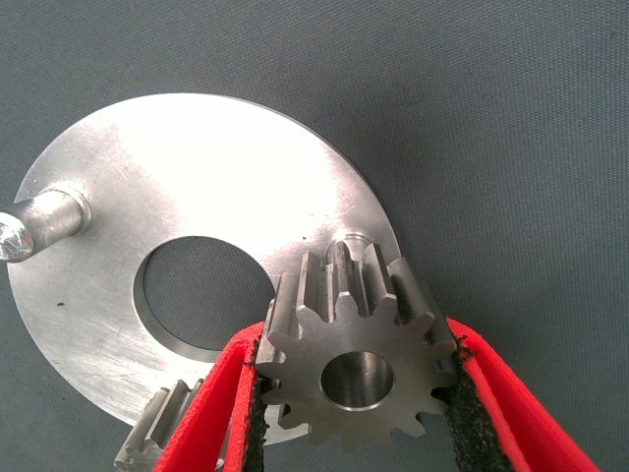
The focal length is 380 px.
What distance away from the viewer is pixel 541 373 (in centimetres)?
13.8

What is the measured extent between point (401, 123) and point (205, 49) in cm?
5.9

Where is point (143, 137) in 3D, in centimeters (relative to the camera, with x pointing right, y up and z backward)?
(-4.9, 3.0, -10.7)

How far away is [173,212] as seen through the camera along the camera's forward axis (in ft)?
0.37

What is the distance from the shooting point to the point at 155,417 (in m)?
0.13

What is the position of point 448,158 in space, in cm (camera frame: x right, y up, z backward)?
(3.9, 2.5, -11.2)

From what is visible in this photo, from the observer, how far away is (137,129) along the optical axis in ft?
0.35

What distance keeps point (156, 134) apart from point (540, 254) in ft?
0.41

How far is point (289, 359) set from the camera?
0.07m

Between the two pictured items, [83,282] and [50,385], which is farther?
[50,385]

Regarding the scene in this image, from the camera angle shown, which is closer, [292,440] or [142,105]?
[142,105]

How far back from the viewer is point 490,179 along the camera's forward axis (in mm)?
114

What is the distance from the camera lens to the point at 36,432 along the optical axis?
0.509 ft

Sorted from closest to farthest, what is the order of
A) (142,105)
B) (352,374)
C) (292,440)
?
1. (352,374)
2. (142,105)
3. (292,440)

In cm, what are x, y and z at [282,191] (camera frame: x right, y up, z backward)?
(-1.0, 1.5, -11.0)

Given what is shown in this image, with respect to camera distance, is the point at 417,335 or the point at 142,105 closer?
the point at 417,335

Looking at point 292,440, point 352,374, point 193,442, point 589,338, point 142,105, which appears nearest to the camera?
point 193,442

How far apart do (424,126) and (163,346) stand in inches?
4.43

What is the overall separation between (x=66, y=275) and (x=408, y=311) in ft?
0.36

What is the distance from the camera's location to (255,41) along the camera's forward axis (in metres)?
0.10

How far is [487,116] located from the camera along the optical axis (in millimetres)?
108

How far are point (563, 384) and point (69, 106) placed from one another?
0.630ft

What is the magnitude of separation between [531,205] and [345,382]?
0.266ft
